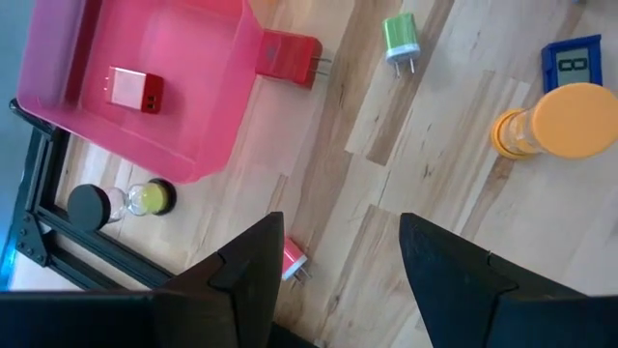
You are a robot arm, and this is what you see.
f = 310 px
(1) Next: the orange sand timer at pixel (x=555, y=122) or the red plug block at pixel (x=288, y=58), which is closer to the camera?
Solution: The orange sand timer
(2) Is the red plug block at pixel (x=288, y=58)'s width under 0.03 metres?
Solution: No
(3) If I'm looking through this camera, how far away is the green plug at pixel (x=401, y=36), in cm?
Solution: 26.9 centimetres
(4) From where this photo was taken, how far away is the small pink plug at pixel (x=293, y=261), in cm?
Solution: 31.3 centimetres
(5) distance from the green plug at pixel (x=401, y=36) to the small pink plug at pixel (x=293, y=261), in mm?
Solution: 231 millimetres
